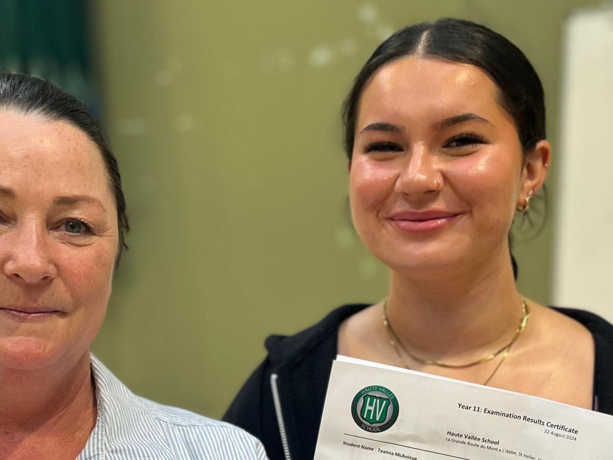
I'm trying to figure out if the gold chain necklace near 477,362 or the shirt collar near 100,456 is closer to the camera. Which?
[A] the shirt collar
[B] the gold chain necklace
A
